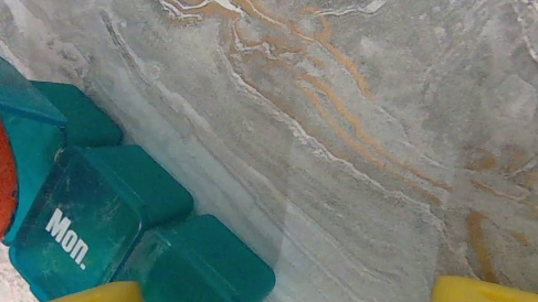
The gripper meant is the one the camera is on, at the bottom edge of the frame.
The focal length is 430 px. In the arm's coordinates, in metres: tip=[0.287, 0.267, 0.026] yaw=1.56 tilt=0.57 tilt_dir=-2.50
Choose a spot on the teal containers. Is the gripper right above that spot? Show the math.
Teal containers: pixel (85, 223)
Going straight down, the gripper lands at: (308, 279)
Gap right in the image ≈ -0.044 m
Gap up in the image ≈ 0.016 m
Image right, in the arm's axes = (cos(yaw), sin(yaw)) = (cos(1.56), sin(1.56)) = (0.011, 1.000)
Image up, in the arm's axes = (-sin(yaw), cos(yaw)) = (-1.000, 0.011)
Move = gap right * image right + gap up * image up = -0.044 * (0.011, 1.000) + 0.016 * (-1.000, 0.011) = (-0.016, -0.044) m
Goal = tip + move = (0.287, 0.267) + (-0.016, -0.044) = (0.271, 0.223) m
Distance to move = sqrt((-0.016)^2 + (-0.044)^2) = 0.047 m
Lined up (within 0.02 m)? 0.047 >= 0.02, so no
